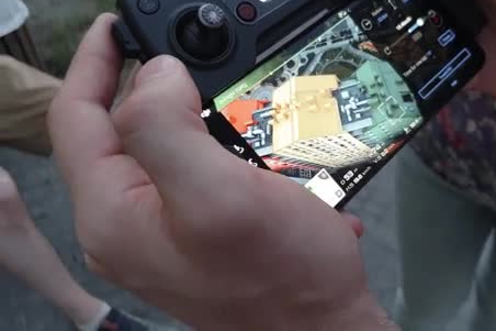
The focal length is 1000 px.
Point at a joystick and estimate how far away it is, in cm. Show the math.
Position in the image: (204, 33)
Opposite edges: (187, 11), (223, 57)
Size in pixels = sqrt((223 - 187)**2 + (57 - 11)**2) = 58 px
True size ~ 2.8 cm
Depth = focal length * true size / size in pixels = 1000 * 2.8 / 58 = 48.3 cm
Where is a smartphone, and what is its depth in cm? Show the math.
Position in the image: (347, 89)
Opposite edges: (239, 157), (457, 23)
Size in pixels = sqrt((457 - 239)**2 + (157 - 23)**2) = 256 px
True size ~ 13.0 cm
Depth = focal length * true size / size in pixels = 1000 * 13.0 / 256 = 50.8 cm
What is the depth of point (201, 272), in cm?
42.4
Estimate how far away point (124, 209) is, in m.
0.435
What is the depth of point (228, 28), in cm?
48.8
